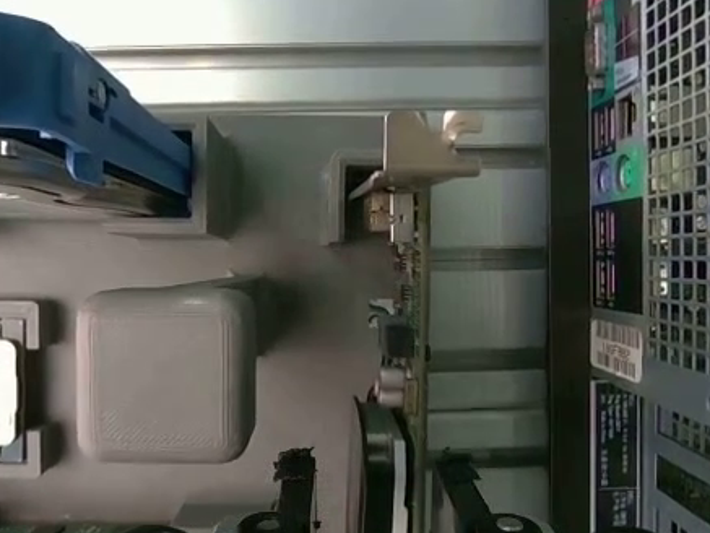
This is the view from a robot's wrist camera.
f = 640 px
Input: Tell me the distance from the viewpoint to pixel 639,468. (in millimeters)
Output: approx. 239 millimetres
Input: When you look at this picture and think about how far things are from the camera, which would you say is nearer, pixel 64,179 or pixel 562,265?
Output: pixel 64,179
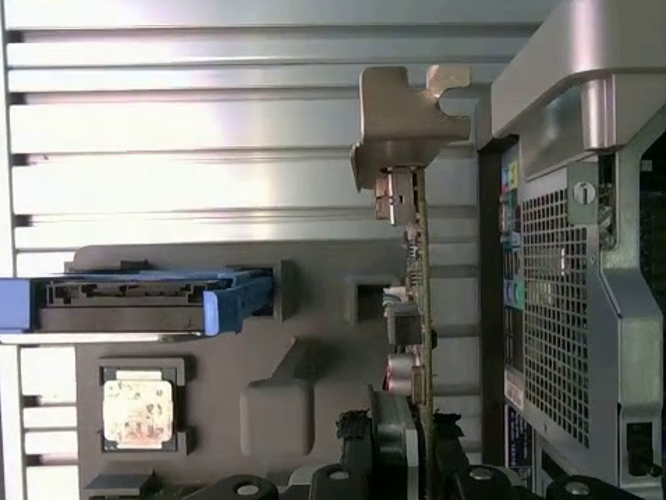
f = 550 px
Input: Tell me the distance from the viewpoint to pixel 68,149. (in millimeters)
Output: approx. 375 millimetres
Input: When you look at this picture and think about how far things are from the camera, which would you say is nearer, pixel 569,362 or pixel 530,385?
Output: pixel 569,362
